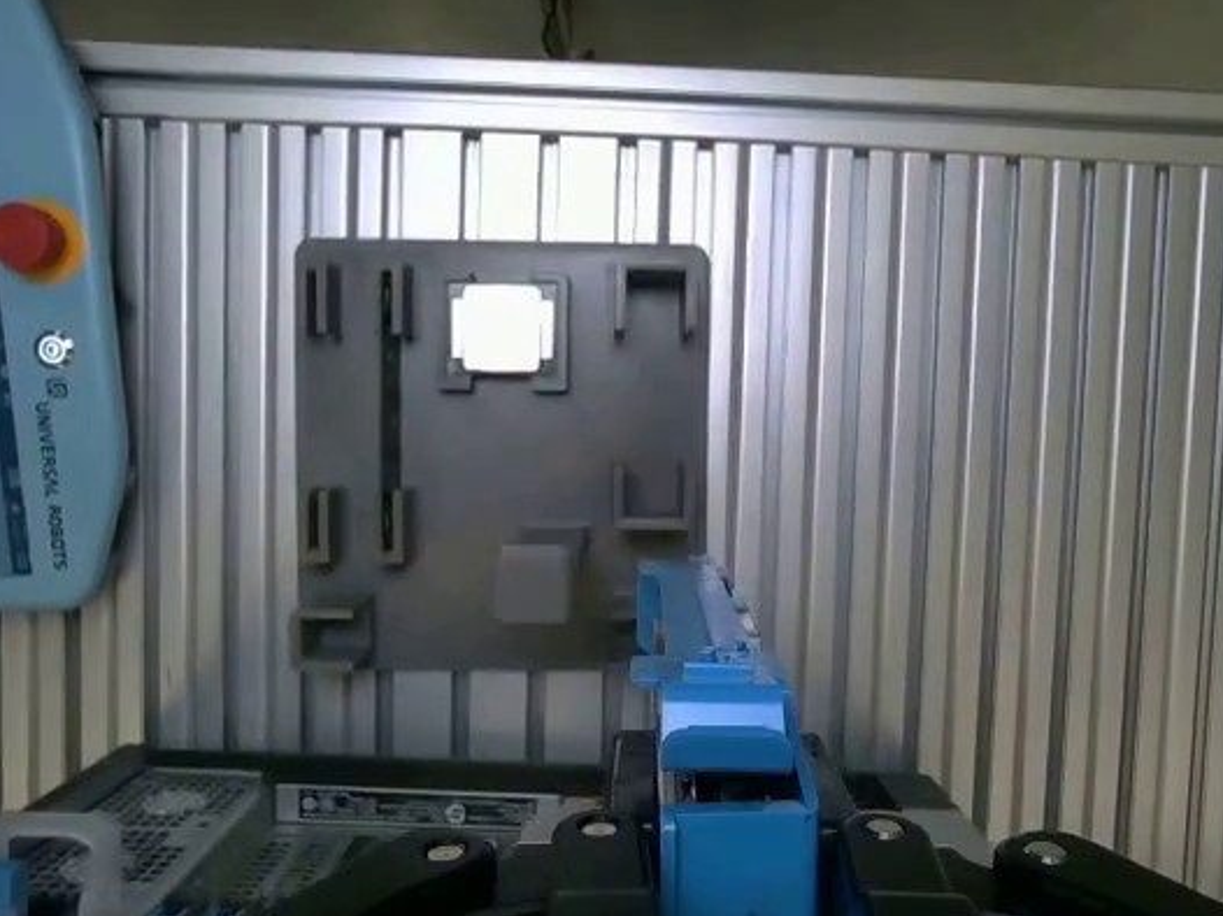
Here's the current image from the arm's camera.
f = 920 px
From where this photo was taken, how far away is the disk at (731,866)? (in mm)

109mm

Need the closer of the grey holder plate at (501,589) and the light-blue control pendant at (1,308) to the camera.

the grey holder plate

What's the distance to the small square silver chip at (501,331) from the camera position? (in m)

0.442m

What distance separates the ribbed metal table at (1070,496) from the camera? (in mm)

481mm

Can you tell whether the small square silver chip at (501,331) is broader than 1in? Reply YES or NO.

YES

